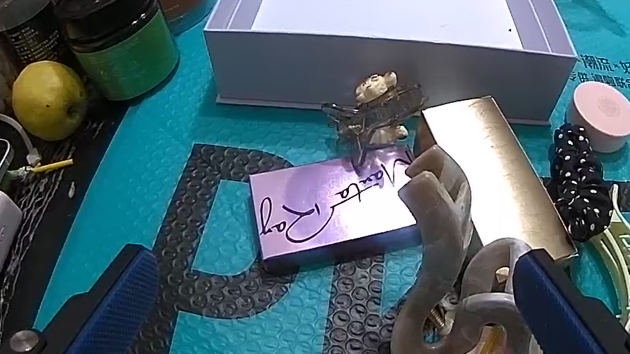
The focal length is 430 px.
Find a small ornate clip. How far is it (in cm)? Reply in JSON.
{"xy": [375, 113], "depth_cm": 21.8}
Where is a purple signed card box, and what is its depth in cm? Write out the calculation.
Pixel: (333, 204)
Edge pixels: (323, 161), (346, 260)
Span in the image = √((346 - 323)² + (260 - 161)²) = 102 px
Real span ≈ 5.3 cm
Distance = focal length · real span / span in the image = 430 · 5.3 / 102 = 22.3 cm
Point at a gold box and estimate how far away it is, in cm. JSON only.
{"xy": [494, 176], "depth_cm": 19.2}
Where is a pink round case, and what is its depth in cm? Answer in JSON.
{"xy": [603, 117], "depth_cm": 23.6}
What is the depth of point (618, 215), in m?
0.191
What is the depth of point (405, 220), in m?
0.204
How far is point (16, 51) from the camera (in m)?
0.248
